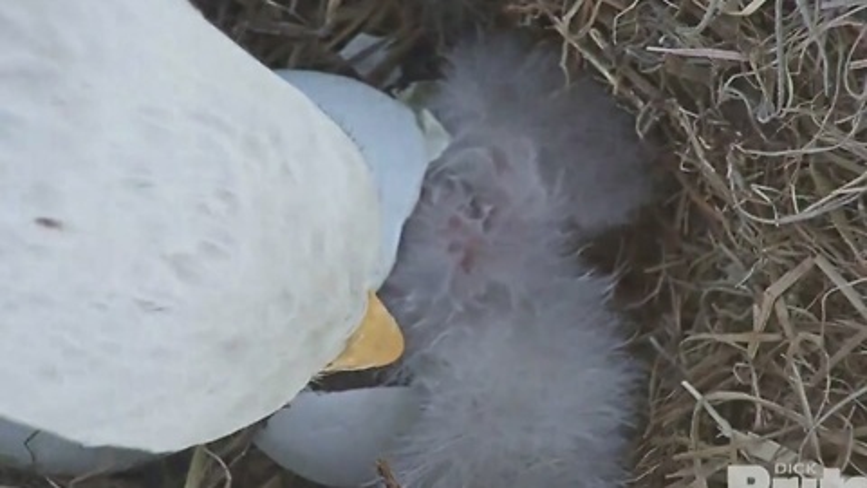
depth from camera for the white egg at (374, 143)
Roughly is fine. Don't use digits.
six hundred sixty-three millimetres
